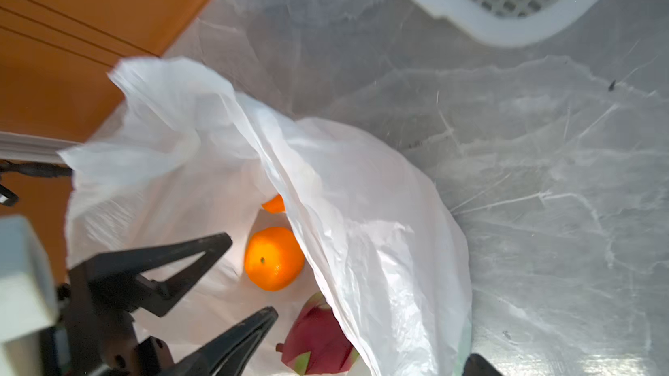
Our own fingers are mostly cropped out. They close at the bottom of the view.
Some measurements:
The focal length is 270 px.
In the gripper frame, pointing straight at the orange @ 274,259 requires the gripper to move down.
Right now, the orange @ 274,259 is 9 inches from the gripper tips.
